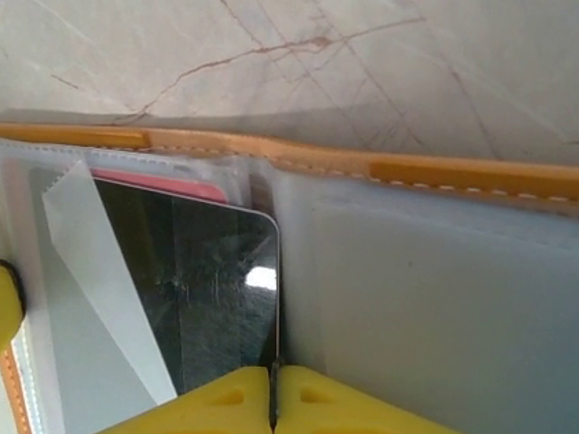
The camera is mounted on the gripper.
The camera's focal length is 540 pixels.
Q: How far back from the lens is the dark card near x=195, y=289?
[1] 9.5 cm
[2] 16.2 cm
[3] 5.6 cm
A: 1
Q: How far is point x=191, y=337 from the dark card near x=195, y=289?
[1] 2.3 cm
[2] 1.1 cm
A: 2
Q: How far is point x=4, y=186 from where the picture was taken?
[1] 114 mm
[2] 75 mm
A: 1
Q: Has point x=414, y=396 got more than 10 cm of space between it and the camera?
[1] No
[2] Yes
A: 1
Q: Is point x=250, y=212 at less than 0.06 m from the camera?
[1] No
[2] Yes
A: 1
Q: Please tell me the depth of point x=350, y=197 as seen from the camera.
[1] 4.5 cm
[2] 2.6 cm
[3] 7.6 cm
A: 3
